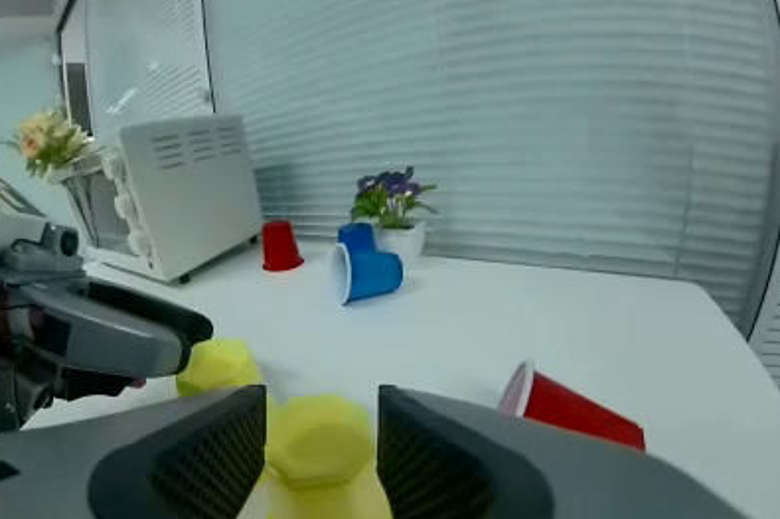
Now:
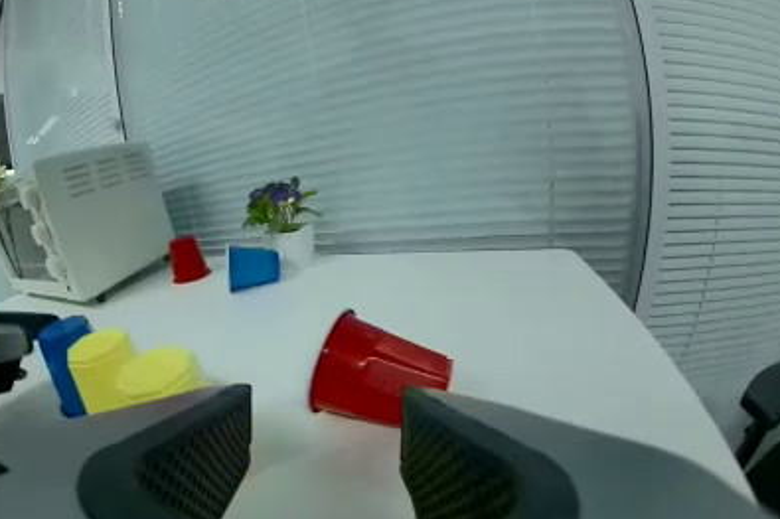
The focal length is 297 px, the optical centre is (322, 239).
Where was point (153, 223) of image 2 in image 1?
[243, 203]
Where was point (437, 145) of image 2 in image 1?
[568, 148]
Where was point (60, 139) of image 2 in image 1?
[142, 109]
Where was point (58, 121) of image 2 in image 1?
[137, 93]
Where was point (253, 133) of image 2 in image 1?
[358, 115]
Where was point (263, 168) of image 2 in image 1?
[361, 154]
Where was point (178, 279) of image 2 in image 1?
[269, 266]
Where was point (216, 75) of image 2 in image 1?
[318, 50]
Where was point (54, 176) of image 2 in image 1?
[142, 145]
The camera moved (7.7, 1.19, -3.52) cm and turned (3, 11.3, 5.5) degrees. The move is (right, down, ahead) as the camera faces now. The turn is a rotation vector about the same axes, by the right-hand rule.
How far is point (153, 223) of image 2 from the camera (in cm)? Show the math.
Match in image 1: (243, 203)
Lens distortion: too large to triangulate
Depth by eye ≈ 58.0 cm
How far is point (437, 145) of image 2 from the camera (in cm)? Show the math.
Match in image 1: (568, 148)
Lens distortion: too large to triangulate
Depth by eye ≈ 44.4 cm
